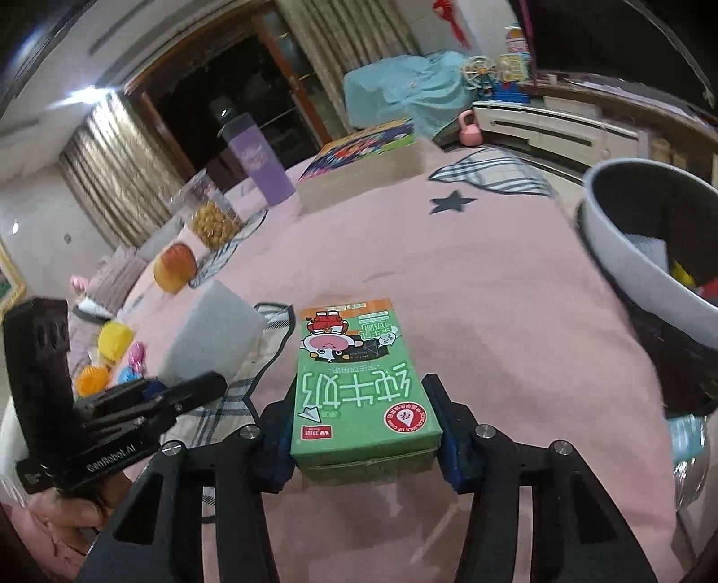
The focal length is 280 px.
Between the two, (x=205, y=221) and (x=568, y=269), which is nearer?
(x=568, y=269)

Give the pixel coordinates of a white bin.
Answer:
(628, 251)

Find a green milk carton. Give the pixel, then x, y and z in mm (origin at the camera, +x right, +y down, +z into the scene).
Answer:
[359, 386], at (-2, 28, 95)

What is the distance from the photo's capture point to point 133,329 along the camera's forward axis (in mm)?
453

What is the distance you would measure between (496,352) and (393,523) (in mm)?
97

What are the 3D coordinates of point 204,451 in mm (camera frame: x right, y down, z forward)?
(-50, 45, 67)

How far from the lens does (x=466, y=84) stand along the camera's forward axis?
1.254m

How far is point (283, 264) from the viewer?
0.297 meters

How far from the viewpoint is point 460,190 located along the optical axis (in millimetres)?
251

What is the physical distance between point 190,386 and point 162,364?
26 millimetres

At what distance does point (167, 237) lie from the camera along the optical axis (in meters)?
2.059

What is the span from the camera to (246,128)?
1.292 feet

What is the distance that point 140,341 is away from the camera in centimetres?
38.0

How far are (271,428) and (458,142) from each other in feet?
6.737

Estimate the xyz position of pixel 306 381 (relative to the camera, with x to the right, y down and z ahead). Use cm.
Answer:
(-2.1, 2.7, 9.7)

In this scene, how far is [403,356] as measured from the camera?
10.7cm

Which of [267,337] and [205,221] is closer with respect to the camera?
[267,337]

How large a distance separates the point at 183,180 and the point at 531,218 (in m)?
2.894
